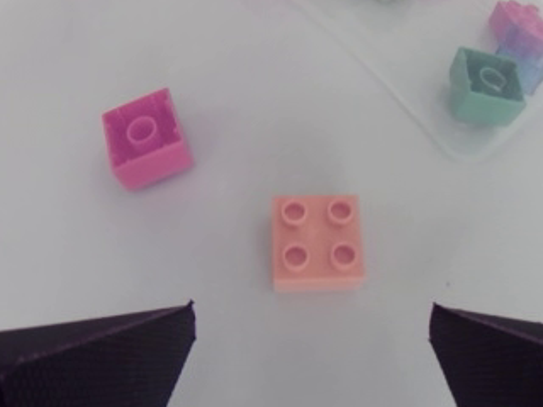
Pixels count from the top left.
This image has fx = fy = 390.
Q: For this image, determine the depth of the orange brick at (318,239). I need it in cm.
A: 13.0
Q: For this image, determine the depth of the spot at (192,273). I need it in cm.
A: 14.7
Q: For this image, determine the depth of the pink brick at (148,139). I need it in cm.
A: 14.8
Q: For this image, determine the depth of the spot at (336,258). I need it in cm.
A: 12.7
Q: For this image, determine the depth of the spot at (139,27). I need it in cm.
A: 20.8
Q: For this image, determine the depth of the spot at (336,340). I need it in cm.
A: 13.4
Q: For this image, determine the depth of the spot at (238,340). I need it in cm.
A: 13.6
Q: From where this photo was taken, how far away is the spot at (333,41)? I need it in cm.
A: 19.6
